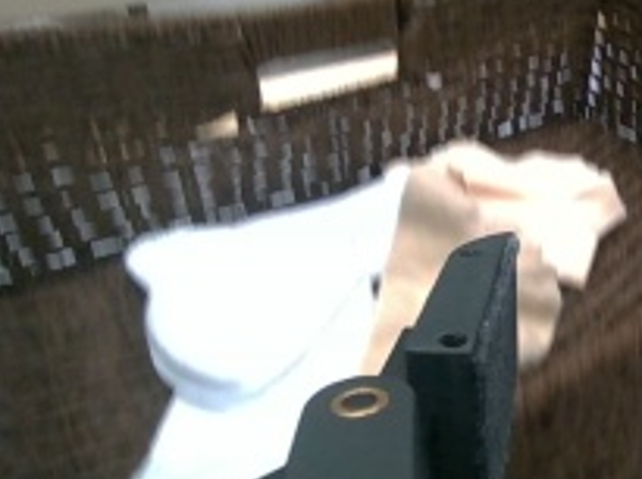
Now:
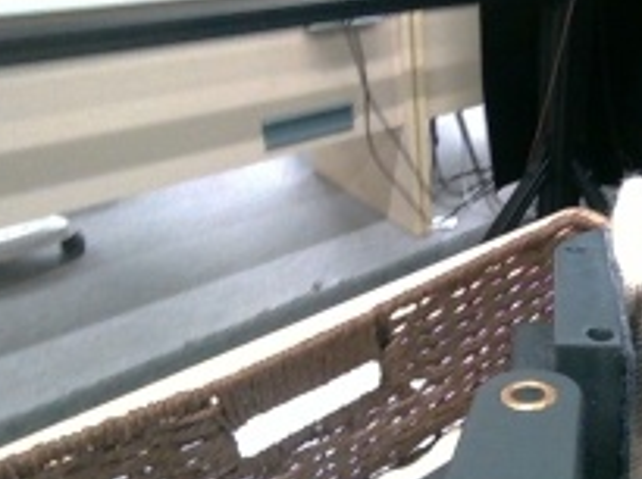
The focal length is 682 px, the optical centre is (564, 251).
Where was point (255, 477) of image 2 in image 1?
[274, 125]
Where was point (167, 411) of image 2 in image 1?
[196, 27]
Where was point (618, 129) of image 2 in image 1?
out of view
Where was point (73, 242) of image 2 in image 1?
hidden
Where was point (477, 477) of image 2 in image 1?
on the gripper
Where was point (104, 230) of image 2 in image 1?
hidden
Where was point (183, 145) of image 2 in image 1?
out of view
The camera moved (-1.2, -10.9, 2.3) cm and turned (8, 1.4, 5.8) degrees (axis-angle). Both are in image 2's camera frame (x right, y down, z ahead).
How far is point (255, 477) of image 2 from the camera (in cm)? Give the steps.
Match in image 1: (274, 125)
Lens distortion: small
With the camera's turn undone = (274, 125) rotated by (-8, -1.4, -5.8) degrees = (252, 251)
Disparity in y = 251 − 477 = -226 px
Pixels from centre = 251 − 251 = 0 px
Depth = (focal length × move down − pixels from centre × move ahead) ÷ disparity = (682 × (-10.9) − 0 × 2.3) ÷ (-226) = (-7433.8 − 0) ÷ (-226) = -7433.8 ÷ (-226) = 32.9 cm
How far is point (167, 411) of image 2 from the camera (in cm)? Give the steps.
Match in image 1: (196, 27)
Lens distortion: small
With the camera's turn undone = (196, 27) rotated by (-8, -1.4, -5.8) degrees = (170, 164)
Disparity in y = 164 − 411 = -247 px
Pixels from centre = 164 − 251 = -87 px
Depth = (focal length × move down − pixels from centre × move ahead) ÷ disparity = (682 × (-10.9) − (-87) × 2.3) ÷ (-247) = (-7433.8 − (-200.1)) ÷ (-247) = -7233.7 ÷ (-247) = 29.3 cm
